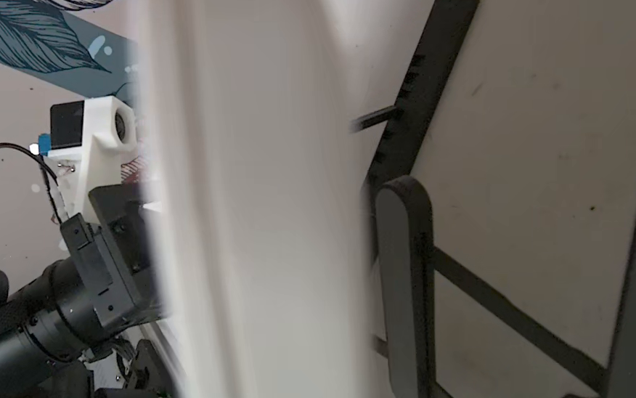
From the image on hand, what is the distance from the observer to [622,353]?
0.419ft

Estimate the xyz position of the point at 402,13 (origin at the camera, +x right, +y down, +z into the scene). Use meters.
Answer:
(0.054, -0.113, 0.334)

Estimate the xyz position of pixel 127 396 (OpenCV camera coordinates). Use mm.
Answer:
(-168, 162, 409)

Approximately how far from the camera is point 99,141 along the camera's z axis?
297 mm

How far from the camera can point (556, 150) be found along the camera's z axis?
0.236 m

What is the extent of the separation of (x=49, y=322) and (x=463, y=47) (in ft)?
0.911

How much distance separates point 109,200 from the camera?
24.2 centimetres

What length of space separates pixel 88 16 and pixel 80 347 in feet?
1.514

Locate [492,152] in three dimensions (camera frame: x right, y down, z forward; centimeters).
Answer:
(8.8, -2.2, 26.0)

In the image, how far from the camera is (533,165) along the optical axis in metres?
0.242

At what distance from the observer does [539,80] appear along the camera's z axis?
25.1cm

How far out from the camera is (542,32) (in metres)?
0.256

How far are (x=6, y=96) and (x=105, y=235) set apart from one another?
0.451m

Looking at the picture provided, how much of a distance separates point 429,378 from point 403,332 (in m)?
0.025

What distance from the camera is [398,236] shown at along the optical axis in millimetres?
185

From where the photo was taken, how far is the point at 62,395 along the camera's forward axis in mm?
348
